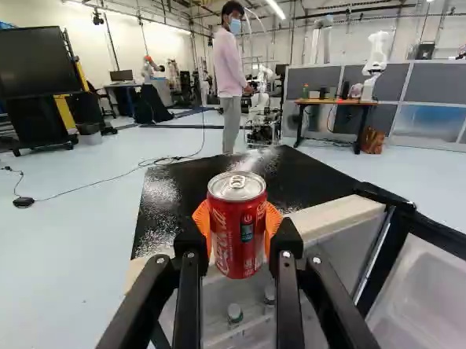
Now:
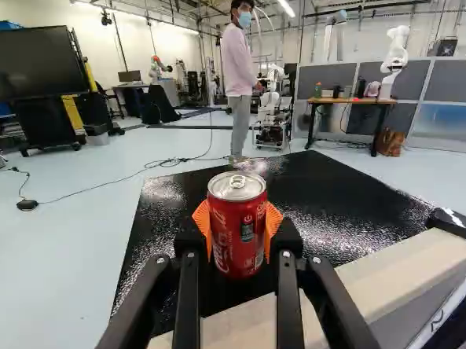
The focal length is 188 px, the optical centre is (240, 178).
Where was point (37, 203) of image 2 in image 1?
[33, 201]
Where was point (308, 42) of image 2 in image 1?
[298, 43]
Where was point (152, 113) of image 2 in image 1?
[144, 113]
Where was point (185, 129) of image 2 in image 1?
[178, 128]
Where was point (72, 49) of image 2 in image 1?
[64, 49]
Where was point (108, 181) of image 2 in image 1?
[102, 179]
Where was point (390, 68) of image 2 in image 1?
[370, 72]
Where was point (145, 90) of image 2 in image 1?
[138, 90]
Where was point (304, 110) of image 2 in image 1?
[292, 110]
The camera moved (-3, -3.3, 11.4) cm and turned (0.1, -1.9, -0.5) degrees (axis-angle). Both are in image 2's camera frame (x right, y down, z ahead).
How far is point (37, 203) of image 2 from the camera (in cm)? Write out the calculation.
Match in image 1: (33, 201)
Lens distortion: too large to triangulate
Estimated depth ≈ 175.6 cm
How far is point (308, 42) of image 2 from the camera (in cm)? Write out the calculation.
Match in image 1: (298, 43)
Lens distortion: small
With the camera's turn undone = (298, 43) rotated by (-0.1, 1.9, 0.5) degrees = (306, 43)
Parallax in x = 306 − 308 = -2 px, too small to triangulate
Estimated depth ≈ 637.4 cm
